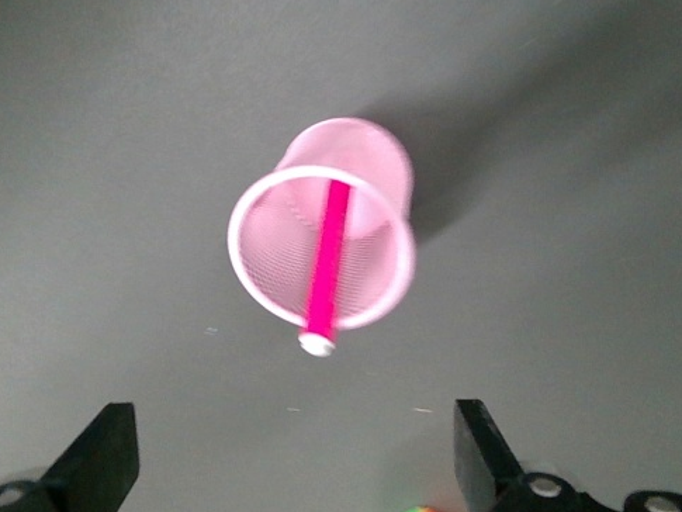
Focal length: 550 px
[request] Given the magenta-pink marker at (x=328, y=263) and the spot at pixel (x=110, y=256), return the one farther from the camera. Format: JSON
[reply] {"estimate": "spot at pixel (x=110, y=256)"}
[request] The spot at pixel (x=430, y=453) from the magenta-pink marker at (x=328, y=263), distance? Report lengths in cm. Format: JSON
[reply] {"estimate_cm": 24.7}
[request] What's the depth of the spot at pixel (x=430, y=453) in this frame? Report lengths in cm. Format: JSON
[reply] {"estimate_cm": 45.1}
[request] Is it the case that the spot at pixel (x=242, y=146) is closer to the camera than the spot at pixel (x=376, y=386)? Format: JSON
[reply] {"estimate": true}
[request] Could you estimate how far the spot at pixel (x=367, y=90) is from the camera? Report lengths in cm. Format: JSON
[reply] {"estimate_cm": 31.4}
